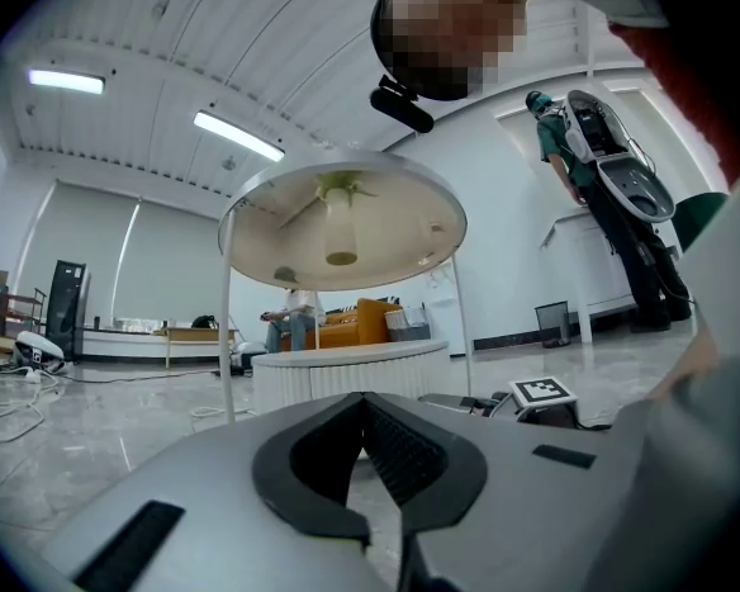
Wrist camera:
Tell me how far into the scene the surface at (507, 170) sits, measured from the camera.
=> About 1.482 meters from the camera.
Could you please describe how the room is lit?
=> The room is brightly lit, with long light fixtures glowing on the ceiling.
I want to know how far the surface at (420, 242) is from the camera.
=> Depth: 0.425 meters.
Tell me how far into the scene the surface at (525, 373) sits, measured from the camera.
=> That's 0.628 meters.
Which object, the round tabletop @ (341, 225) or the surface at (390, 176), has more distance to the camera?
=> The round tabletop @ (341, 225) is deeper.
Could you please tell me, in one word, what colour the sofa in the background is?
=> Orange
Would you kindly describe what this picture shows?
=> A gripper points towards a round table with a vase on it in a large room, with a person standing at a desk on the right and someone seated in the background.
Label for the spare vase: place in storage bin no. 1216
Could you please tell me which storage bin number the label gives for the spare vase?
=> The label gives storage bin no. 1216.
